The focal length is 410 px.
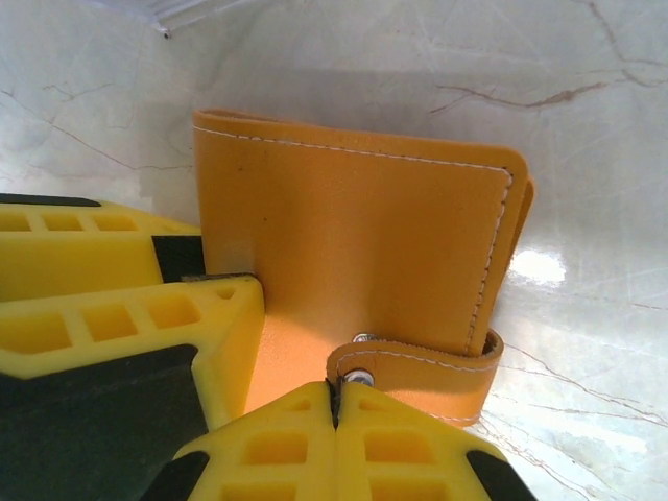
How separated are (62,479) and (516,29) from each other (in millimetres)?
108

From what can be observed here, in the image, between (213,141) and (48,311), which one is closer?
(48,311)

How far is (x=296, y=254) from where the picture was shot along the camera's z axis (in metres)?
0.097

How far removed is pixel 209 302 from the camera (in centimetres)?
8.9

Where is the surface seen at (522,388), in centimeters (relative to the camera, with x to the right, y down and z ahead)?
(5.4, 3.8, 11.3)

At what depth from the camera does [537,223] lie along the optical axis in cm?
9.1

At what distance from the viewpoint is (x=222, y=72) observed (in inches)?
3.87

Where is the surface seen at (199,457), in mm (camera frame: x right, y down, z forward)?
(-20, 31, 62)

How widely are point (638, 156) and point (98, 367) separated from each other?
0.341 ft

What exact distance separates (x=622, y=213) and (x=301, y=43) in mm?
77

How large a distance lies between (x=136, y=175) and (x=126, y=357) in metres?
0.072

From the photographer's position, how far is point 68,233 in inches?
3.72

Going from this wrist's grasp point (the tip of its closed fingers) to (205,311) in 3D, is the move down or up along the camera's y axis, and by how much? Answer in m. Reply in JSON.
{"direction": "up", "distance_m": 0.023}

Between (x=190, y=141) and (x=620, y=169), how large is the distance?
0.331 feet

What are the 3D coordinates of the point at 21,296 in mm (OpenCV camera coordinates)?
(-68, 10, 90)

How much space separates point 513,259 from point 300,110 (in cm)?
6.1

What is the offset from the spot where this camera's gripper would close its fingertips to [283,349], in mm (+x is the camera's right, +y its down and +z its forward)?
(-14, -9, 18)

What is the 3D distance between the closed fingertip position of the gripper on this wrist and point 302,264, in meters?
0.033

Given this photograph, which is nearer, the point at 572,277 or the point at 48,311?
the point at 48,311

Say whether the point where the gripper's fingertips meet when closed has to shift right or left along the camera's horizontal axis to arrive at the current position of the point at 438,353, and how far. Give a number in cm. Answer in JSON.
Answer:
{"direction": "right", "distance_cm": 2.3}

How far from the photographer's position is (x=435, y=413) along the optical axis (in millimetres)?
98

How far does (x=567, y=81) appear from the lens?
7.7 centimetres

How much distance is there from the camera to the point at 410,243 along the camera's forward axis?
0.085 meters

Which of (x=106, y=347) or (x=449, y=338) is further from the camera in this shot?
(x=449, y=338)

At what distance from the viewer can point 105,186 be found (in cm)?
12.9
